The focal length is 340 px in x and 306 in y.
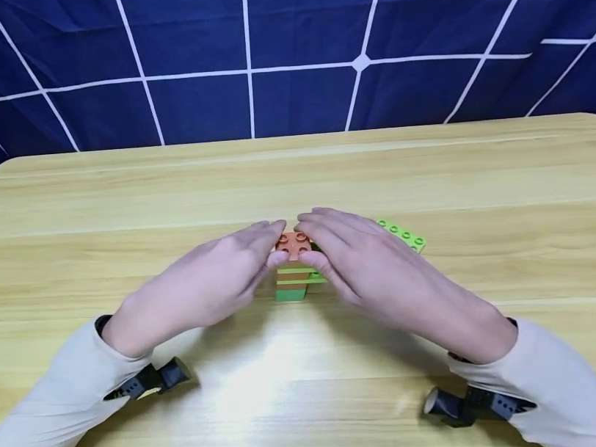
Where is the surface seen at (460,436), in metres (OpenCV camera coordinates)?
(0.145, 0.216, 0.344)

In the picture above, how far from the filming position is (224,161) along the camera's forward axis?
51.9 cm

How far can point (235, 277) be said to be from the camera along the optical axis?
260mm

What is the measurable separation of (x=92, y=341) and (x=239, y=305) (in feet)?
0.372

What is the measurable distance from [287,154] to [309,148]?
39mm

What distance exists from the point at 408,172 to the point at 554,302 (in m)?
0.228

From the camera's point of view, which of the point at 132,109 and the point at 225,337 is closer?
the point at 225,337

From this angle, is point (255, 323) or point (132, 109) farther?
point (132, 109)

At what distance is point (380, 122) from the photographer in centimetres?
59.3

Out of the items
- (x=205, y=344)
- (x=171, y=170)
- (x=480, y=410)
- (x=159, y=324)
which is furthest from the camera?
(x=171, y=170)

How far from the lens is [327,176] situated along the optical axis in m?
0.497

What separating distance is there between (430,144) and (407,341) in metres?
0.334

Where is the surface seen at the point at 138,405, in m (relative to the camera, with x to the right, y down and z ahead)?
(-0.162, 0.208, 0.322)

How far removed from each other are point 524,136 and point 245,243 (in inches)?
20.80

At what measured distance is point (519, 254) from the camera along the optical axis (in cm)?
46.5

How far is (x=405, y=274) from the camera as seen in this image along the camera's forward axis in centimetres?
27.8

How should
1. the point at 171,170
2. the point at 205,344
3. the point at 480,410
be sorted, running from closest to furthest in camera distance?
the point at 480,410 < the point at 205,344 < the point at 171,170

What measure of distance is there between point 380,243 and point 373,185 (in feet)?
0.718

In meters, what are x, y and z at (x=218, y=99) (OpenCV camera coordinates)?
(-0.122, -0.213, 0.519)

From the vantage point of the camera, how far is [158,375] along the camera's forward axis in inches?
10.60

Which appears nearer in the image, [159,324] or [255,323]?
[159,324]

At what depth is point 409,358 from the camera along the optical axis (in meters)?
0.385

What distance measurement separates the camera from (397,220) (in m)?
0.473
